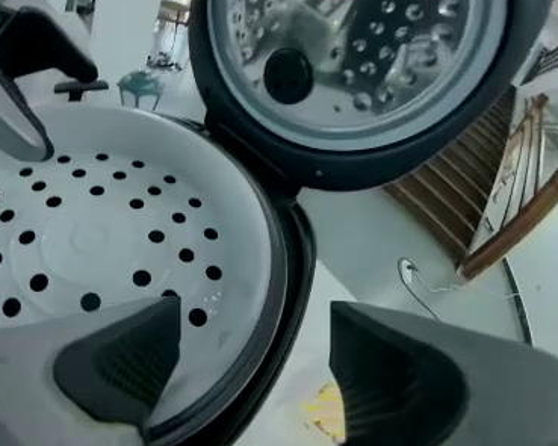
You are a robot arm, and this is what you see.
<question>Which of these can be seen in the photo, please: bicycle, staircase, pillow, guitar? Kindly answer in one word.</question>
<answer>Staircase</answer>
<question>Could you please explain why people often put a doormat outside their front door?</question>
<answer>People put out a doormat so that shoes can be wiped clean before coming inside.</answer>
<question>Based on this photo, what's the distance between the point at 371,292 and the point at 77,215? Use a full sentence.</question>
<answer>The distance of the point at 371,292 from the point at 77,215 is about 137.5 centimeters.</answer>
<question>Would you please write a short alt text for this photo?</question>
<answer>A wrist camera view of an open cooker with a white perforated basket inside and a wooden staircase in the background.</answer>
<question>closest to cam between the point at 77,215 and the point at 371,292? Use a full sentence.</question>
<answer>Comparing how far the point at 77,215 and the point at 371,292 are from the camera, the nearer is the point at 77,215.</answer>
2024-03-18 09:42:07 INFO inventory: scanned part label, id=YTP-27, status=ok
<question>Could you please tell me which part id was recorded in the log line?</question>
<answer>The part id recorded in the log line is YTP-27.</answer>
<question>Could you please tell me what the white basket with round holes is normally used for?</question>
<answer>A basket with holes like this is normally used for steaming food or draining it.</answer>
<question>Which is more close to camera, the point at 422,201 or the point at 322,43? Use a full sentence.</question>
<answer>Depth-wise, of the point at 422,201 and the point at 322,43, the nearer is the point at 322,43.</answer>
